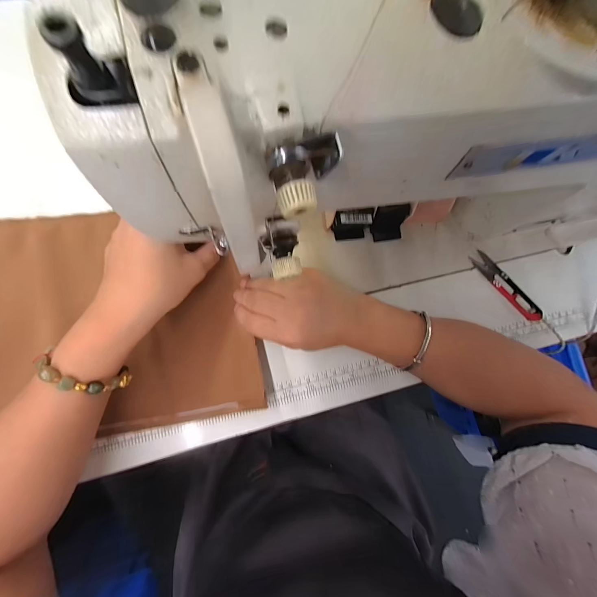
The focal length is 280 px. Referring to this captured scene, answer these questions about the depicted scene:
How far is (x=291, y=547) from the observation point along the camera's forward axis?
32.2 centimetres

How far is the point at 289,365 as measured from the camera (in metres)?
0.306

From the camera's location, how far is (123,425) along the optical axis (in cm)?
27.3

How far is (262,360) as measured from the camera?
30.3cm

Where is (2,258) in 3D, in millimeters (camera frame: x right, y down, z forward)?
(-298, -40, 282)

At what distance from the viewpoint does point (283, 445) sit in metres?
0.469

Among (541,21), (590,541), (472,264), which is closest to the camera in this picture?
(541,21)

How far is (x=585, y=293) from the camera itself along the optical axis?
343 mm

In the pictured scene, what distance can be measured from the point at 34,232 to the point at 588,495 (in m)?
0.540

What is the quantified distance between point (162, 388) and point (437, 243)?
0.354 m

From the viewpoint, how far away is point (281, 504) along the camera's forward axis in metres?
0.382

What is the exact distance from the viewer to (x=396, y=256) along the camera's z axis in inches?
13.24

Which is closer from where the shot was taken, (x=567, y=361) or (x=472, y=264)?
(x=472, y=264)

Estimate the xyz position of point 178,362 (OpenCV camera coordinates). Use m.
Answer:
(-0.126, 0.067, 0.293)

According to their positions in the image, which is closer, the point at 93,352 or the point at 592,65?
the point at 592,65

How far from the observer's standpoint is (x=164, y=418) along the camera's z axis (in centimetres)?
28.1

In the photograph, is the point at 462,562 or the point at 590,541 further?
the point at 462,562

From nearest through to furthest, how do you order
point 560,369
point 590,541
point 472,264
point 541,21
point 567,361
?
point 541,21, point 590,541, point 560,369, point 472,264, point 567,361

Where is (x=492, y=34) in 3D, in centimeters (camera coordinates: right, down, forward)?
(7.6, -10.3, 10.9)

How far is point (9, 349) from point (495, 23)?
42.5 cm

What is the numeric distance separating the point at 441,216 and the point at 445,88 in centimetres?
25.0

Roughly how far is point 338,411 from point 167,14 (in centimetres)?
48.1

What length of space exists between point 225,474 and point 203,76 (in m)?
0.460
